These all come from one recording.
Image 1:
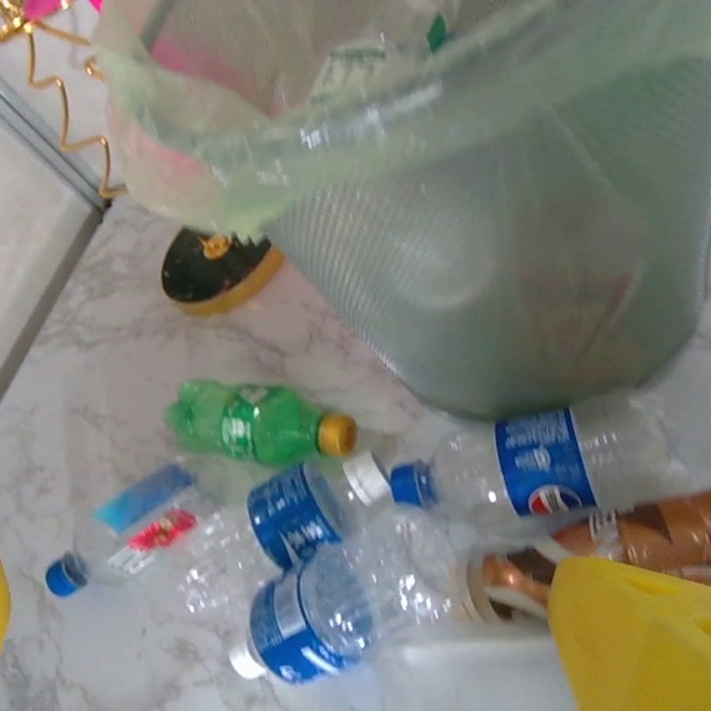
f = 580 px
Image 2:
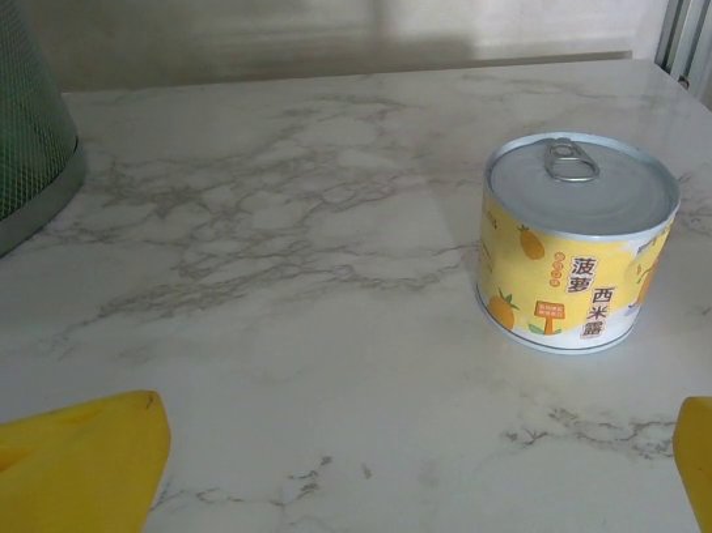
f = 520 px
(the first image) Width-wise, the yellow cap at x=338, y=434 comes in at 0.028 m.
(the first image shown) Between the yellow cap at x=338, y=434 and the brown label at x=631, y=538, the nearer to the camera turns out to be the brown label.
